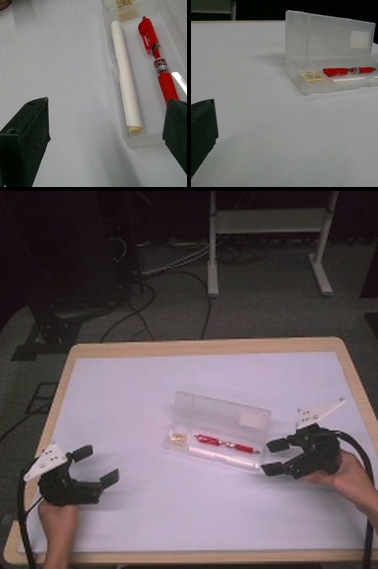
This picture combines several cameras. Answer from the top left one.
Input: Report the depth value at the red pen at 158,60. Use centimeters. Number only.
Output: 18.9
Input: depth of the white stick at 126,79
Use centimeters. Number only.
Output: 19.0
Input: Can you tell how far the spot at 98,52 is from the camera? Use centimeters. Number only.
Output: 23.8
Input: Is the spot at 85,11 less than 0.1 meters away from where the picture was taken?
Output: no
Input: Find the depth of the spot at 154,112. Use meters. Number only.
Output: 0.173
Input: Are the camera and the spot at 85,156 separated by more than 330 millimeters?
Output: no
